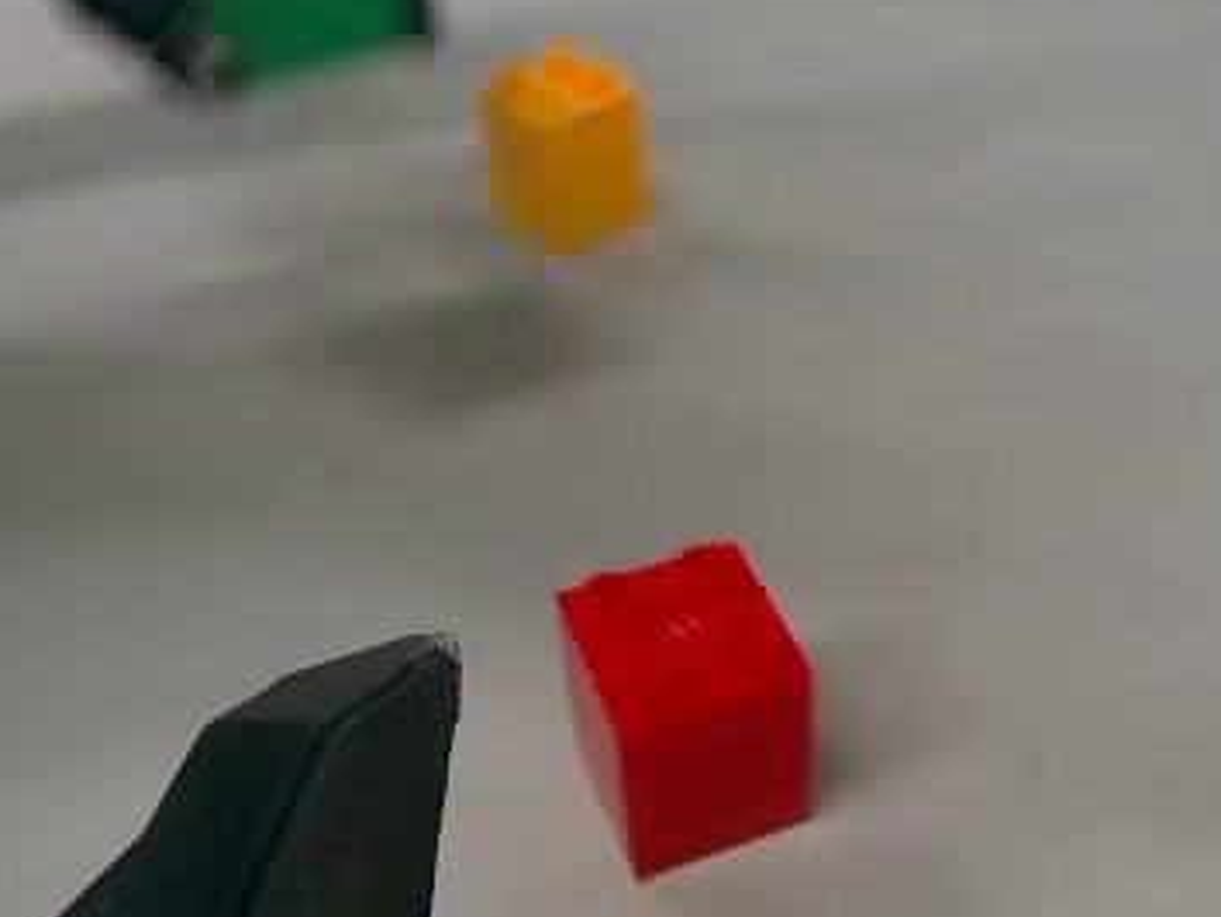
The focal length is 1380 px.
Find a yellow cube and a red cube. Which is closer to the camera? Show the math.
Yellow cube: at (563, 115), depth: about 33.6 cm
Red cube: at (684, 667), depth: about 19.9 cm
Comparison: 19.9 < 33.6
Answer: red cube
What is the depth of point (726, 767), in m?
0.204
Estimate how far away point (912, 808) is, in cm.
22.2
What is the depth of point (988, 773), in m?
0.227
